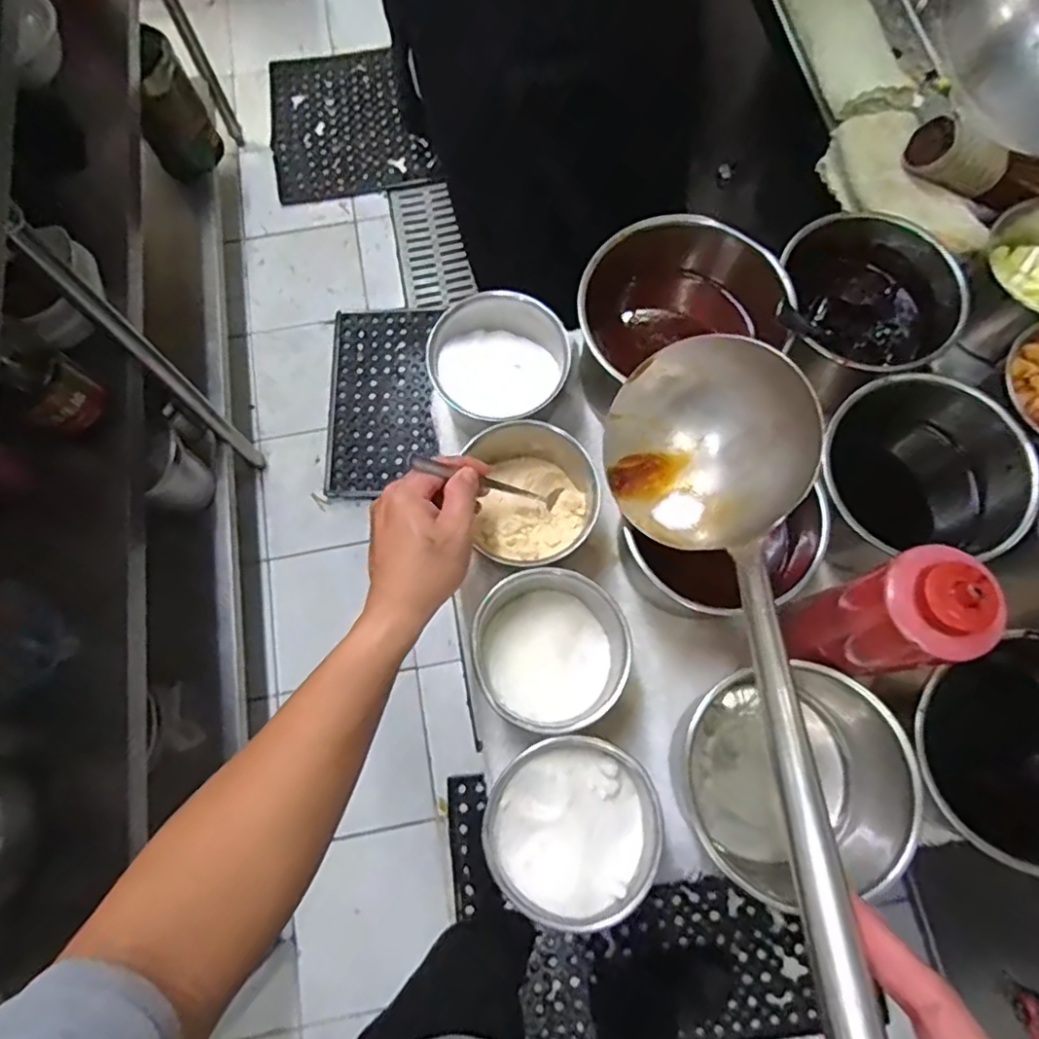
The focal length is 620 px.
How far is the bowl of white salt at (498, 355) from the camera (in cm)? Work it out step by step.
Opposite edges: (426, 363), (571, 363)
Real span ≈ 13.3 cm
Span in pixels = 571 - 426 = 145 px
Depth = focal length · real span / span in pixels = 620 · 13.3 / 145 = 56.9 cm
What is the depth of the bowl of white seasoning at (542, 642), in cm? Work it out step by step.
Opposite edges: (550, 567), (550, 735)
Real span ≈ 13.6 cm
Span in pixels = 735 - 567 = 168 px
Depth = focal length · real span / span in pixels = 620 · 13.6 / 168 = 50.2 cm
